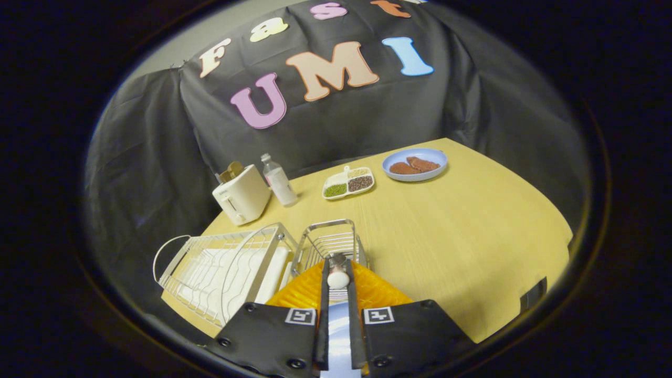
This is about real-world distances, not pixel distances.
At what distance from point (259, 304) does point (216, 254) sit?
51.7cm

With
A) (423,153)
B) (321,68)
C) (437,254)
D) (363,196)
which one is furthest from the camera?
(321,68)

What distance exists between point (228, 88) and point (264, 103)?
29.4cm

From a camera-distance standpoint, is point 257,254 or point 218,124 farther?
point 218,124

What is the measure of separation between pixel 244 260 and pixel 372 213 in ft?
1.143

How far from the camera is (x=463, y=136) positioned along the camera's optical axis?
2.082ft

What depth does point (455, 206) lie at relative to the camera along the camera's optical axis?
30.2 centimetres

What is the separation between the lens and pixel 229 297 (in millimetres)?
257

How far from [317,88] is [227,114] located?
52.1 centimetres

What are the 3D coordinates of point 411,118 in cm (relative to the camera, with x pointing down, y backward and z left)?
(-39.5, -64.5, -31.8)

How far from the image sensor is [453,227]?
0.261 m

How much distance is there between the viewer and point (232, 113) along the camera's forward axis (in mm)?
686

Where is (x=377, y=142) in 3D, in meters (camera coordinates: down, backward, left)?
(-0.279, -0.738, -0.173)

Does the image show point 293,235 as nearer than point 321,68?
Yes

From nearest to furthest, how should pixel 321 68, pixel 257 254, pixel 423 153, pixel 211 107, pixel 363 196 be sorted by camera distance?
pixel 257 254, pixel 363 196, pixel 423 153, pixel 321 68, pixel 211 107

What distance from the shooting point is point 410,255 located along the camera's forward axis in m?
0.253

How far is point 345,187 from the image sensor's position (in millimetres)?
504

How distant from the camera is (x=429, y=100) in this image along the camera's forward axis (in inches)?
22.71

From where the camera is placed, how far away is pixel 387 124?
2.236 feet

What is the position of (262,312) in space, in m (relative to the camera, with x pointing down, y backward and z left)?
(0.069, -0.061, 0.039)

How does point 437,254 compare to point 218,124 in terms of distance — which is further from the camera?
point 218,124

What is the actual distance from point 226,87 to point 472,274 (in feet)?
4.051

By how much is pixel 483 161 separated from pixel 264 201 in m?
0.771
